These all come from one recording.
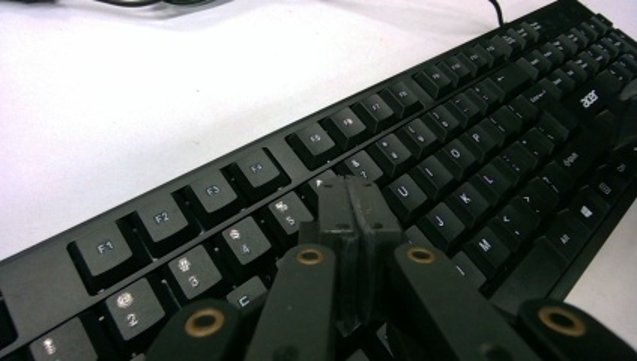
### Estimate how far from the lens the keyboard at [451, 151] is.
Somewhere near 0.154m.

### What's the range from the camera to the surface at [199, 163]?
The depth is 0.149m.

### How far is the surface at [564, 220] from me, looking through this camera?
0.150m.

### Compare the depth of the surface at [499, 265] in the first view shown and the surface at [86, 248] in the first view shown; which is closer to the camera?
The surface at [86, 248] in the first view shown is the nearer one.

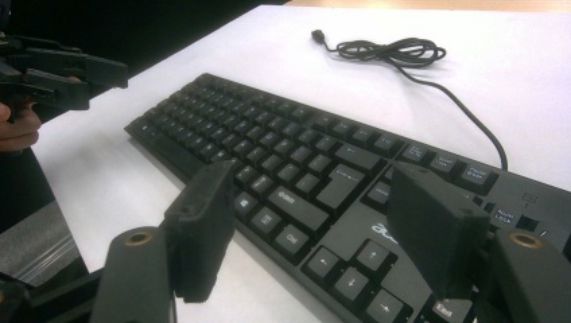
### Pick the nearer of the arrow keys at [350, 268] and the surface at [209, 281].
the surface at [209, 281]

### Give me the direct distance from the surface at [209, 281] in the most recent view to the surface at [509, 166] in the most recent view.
About 0.212m, straight-line.

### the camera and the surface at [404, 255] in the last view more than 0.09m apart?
Yes

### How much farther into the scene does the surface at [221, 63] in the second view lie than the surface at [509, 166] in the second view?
The surface at [221, 63] in the second view is farther by 0.258m.

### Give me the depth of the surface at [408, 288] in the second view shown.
About 0.142m from the camera.

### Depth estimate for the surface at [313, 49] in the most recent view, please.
The surface at [313, 49] in the most recent view sits about 0.409m away.

